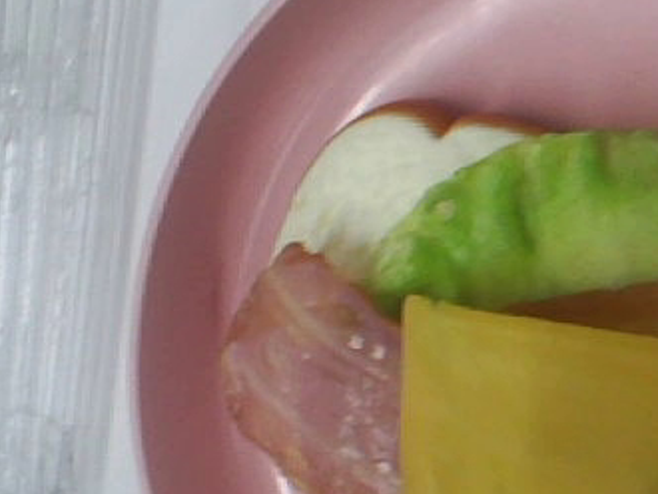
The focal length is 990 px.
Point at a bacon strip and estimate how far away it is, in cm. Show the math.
Pixel: (312, 355)
Edges: (309, 253), (312, 492)
Apparent size = √((312 - 309)² + (492 - 253)²) = 239 px
Actual size ≈ 5.4 cm
Distance = focal length × actual size / apparent size = 990 × 5.4 / 239 = 22.4 cm
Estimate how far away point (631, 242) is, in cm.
19.1
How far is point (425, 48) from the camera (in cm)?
22.3
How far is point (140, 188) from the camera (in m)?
0.282
